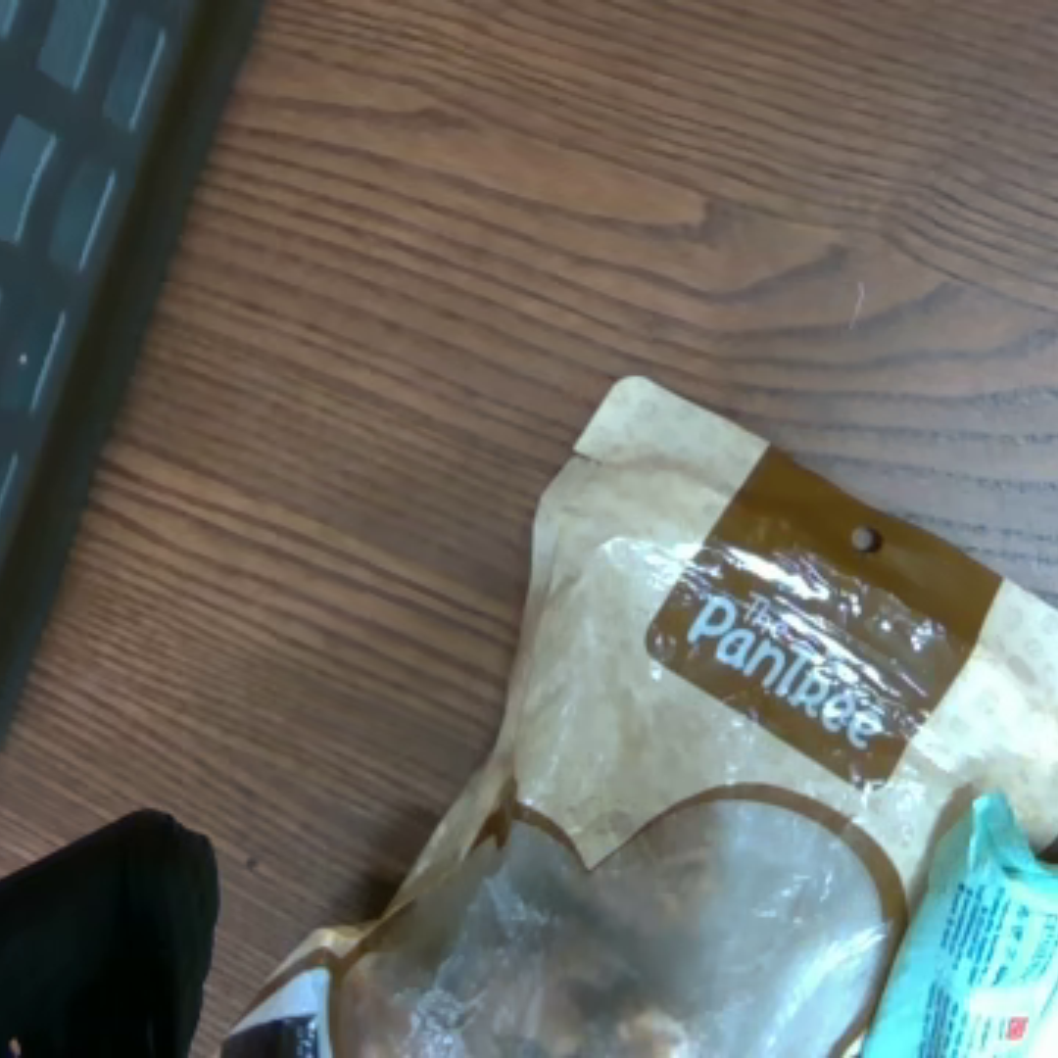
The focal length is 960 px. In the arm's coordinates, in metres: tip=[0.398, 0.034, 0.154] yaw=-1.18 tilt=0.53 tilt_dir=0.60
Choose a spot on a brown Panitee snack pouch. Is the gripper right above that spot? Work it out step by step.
Brown Panitee snack pouch: pixel (792, 680)
Going straight down, the gripper lands at: (717, 704)
Gap right in the image ~ 0.018 m
Gap up in the image ~ 0.005 m
Image right, in the arm's axes = (cos(yaw), sin(yaw)) = (cos(-1.18), sin(-1.18)) = (0.381, -0.925)
Image up, in the arm's axes = (-sin(yaw), cos(yaw)) = (0.925, 0.381)
Move = gap right * image right + gap up * image up = 0.018 * (0.381, -0.925) + 0.005 * (0.925, 0.381) = (0.011, -0.015) m
New position = tip + move = (0.398, 0.034) + (0.011, -0.015) = (0.409, 0.019) m
Length of the move = sqrt(0.011**2 + (-0.015)**2) = 0.019 m
Lined up (within 0.02 m)? 0.019 < 0.02, so yes
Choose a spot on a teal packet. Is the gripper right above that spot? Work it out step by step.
Teal packet: pixel (1009, 988)
Going straight down, the gripper lands at: (717, 704)
Gap right in the image ~ 0.067 m
Gap up in the image ~ -0.061 m
Image right, in the arm's axes = (cos(yaw), sin(yaw)) = (cos(-1.18), sin(-1.18)) = (0.381, -0.925)
Image up, in the arm's axes = (-sin(yaw), cos(yaw)) = (0.925, 0.381)
Move = gap right * image right + gap up * image up = 0.067 * (0.381, -0.925) + (-0.061) * (0.925, 0.381) = (-0.031, -0.085) m
New position = tip + move = (0.398, 0.034) + (-0.031, -0.085) = (0.367, -0.051) m
Length of the move = sqrt((-0.031)**2 + (-0.085)**2) = 0.090 m
Lined up (within 0.02 m)? 0.090 >= 0.02, so no
